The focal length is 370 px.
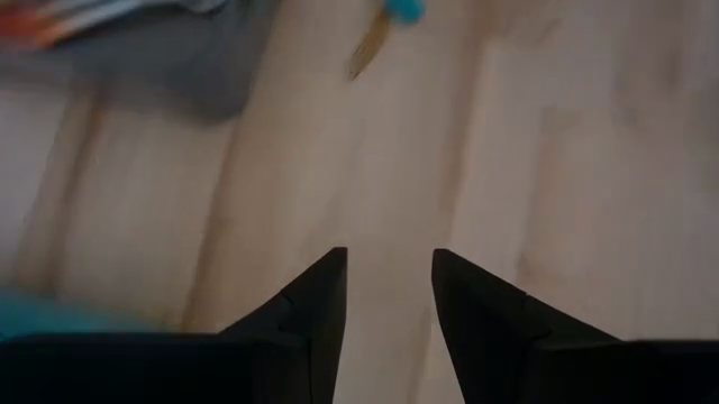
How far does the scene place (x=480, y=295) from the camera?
74 millimetres

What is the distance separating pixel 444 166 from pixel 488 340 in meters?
0.160

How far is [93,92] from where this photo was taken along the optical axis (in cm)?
20.0

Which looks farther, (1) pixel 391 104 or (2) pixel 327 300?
(1) pixel 391 104

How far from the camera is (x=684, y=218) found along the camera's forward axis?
0.236m

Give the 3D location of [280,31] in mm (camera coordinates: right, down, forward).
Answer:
(-49, -104, 216)

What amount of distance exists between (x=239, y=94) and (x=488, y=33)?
161mm

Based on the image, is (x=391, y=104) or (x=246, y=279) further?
(x=391, y=104)

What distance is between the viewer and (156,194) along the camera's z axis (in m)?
0.199

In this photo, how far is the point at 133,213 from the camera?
0.644 ft

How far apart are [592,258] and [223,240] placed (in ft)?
0.730

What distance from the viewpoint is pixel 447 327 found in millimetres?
93

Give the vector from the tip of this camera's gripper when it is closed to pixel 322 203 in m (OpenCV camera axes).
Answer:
(-0.032, -0.021, 0.100)

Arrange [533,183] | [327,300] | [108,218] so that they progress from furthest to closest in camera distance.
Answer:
[533,183] → [108,218] → [327,300]

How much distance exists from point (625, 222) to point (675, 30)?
0.465 ft

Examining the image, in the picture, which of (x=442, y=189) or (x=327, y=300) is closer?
(x=327, y=300)

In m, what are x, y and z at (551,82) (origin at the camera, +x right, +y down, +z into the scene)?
(0.123, -0.081, 0.234)

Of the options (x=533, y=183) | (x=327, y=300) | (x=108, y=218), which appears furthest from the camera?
(x=533, y=183)

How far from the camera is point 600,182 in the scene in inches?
9.10

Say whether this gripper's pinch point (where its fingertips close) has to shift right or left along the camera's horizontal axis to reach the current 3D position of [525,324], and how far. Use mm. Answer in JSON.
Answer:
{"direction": "right", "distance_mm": 18}

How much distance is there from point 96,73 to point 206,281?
5.18 inches

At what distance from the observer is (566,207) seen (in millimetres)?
227

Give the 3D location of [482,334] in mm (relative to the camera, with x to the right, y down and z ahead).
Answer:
(24, 26, 73)

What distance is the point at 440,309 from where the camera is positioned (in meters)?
0.097

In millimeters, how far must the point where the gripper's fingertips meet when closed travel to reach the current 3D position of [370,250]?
100

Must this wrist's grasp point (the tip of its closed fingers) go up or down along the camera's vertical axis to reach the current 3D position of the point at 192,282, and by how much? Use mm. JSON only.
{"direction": "down", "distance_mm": 22}
